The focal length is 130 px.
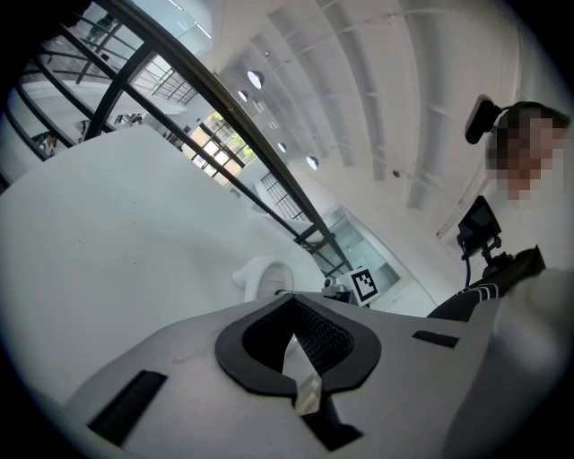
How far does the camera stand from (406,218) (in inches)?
140.96

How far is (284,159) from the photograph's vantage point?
7258 millimetres

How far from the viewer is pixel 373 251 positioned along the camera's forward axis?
5.17 metres

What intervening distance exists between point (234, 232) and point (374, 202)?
519.0cm

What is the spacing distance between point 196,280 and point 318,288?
0.71 m

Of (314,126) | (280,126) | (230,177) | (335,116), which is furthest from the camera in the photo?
(280,126)

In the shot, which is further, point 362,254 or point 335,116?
point 362,254

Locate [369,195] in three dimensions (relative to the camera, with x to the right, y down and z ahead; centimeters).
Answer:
(292.9, -124.5, 454.3)

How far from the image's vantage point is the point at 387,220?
3.90 metres

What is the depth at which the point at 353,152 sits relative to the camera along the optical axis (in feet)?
14.47

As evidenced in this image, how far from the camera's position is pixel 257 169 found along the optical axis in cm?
681.5

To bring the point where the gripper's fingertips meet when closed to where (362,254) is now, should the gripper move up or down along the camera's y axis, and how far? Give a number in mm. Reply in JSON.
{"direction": "down", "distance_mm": 1011}

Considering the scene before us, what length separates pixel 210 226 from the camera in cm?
30.5

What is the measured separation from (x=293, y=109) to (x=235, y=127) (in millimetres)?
6245

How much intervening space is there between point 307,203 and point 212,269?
0.85 m

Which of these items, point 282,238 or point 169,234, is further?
point 282,238

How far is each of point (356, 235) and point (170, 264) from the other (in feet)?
20.81

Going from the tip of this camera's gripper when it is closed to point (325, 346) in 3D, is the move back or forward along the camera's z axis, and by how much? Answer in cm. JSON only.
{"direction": "back", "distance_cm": 4.4}

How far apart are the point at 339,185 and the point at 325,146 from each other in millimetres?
1908

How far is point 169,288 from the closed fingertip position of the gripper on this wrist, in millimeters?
174

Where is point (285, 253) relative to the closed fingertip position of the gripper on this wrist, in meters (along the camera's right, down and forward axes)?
(-0.030, 0.069, 0.571)

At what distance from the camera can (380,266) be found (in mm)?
4874

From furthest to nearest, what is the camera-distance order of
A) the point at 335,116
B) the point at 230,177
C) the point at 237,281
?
the point at 335,116
the point at 230,177
the point at 237,281

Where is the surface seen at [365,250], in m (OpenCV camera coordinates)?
(3.219, 0.911, 5.323)

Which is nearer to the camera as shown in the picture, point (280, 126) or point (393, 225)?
point (393, 225)

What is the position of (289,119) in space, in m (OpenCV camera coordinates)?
(-0.041, -5.205, 5.386)

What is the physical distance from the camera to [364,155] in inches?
160.94
